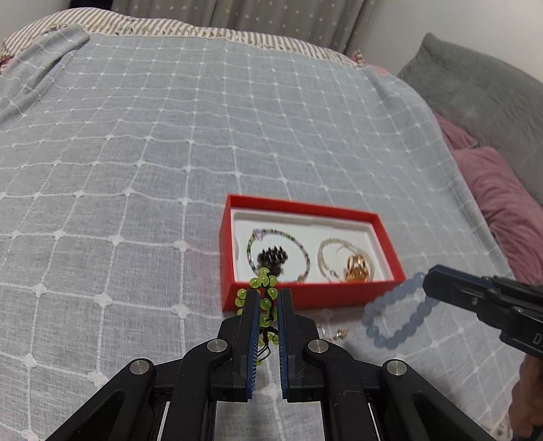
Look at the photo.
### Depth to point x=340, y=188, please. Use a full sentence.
Relative to the camera, point x=340, y=188 sits at a depth of 16.4 in.

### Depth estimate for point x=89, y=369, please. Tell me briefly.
In camera coordinates, point x=89, y=369 has a depth of 5.2 in.

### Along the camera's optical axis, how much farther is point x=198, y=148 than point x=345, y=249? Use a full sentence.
Subtracting the depth of point x=345, y=249 from that of point x=198, y=148 gives 4.3 in.

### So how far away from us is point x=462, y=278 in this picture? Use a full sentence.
From where the picture was taken, point x=462, y=278 is about 4.9 in away.

